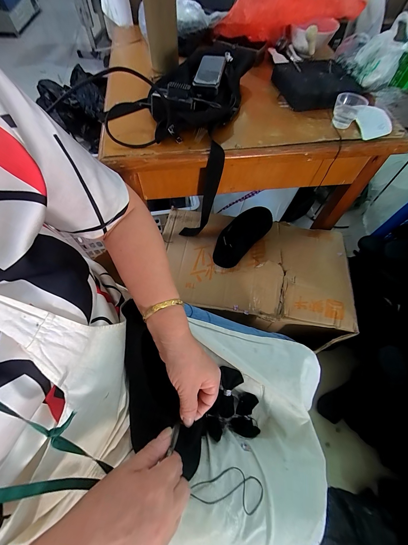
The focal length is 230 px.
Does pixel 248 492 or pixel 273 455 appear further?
pixel 273 455

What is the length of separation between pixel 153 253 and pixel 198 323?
16.5cm

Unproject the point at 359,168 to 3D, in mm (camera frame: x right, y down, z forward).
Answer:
(352, -236, 511)

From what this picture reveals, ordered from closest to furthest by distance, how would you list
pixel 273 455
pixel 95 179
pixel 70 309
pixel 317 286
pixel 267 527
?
pixel 70 309 → pixel 95 179 → pixel 267 527 → pixel 273 455 → pixel 317 286

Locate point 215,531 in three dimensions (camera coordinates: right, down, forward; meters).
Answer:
(0.014, 0.319, 0.278)

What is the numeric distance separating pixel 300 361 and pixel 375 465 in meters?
0.615

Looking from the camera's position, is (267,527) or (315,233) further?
(315,233)

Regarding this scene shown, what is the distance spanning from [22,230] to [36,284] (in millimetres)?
43

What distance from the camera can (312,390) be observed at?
38.8 cm

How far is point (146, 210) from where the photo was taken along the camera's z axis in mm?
330

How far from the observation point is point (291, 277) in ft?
1.977

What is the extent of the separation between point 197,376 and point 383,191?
1163 millimetres

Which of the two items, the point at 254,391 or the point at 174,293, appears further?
the point at 254,391

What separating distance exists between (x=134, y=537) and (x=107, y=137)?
1.756 feet

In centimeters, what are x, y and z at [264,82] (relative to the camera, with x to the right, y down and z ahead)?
(14.0, -44.3, 52.6)

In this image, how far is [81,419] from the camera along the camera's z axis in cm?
24.4

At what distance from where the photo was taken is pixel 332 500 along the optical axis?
398 millimetres

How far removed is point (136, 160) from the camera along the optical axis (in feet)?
1.337

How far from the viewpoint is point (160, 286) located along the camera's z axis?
30.0cm

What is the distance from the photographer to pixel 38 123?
0.193 meters

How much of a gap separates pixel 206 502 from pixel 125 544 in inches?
5.28

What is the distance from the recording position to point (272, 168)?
466mm

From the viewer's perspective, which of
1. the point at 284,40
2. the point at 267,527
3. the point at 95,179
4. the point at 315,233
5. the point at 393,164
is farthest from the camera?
the point at 393,164
